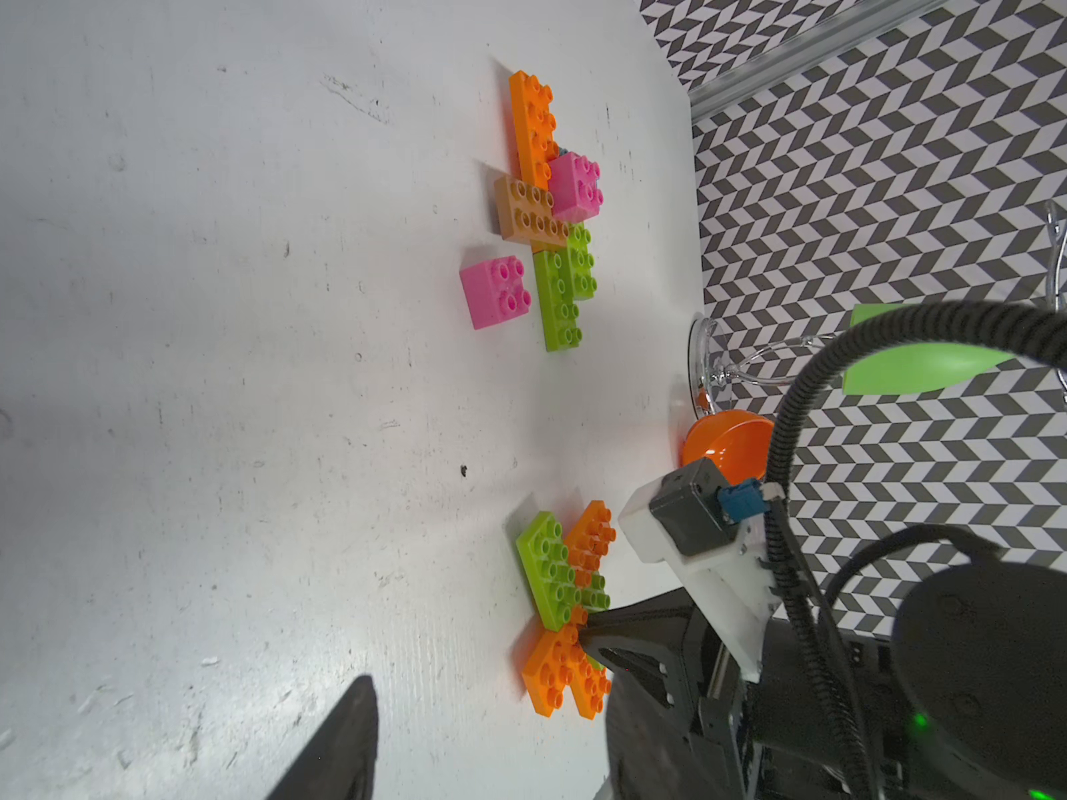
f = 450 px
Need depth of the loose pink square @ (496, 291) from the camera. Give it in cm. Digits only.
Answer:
24.9
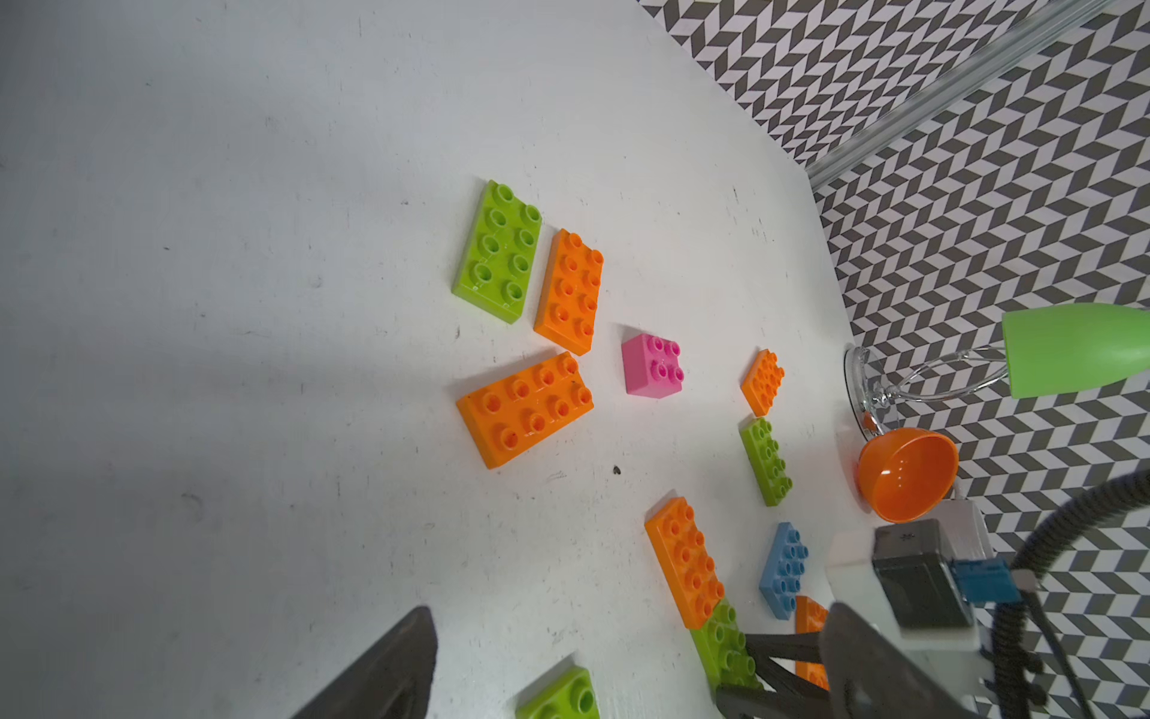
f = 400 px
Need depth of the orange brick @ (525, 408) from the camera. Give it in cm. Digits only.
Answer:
18.7
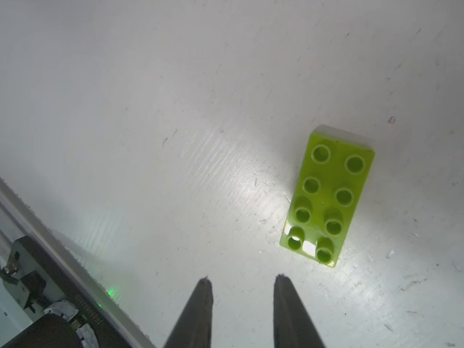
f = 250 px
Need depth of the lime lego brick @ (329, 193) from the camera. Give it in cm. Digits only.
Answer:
12.7
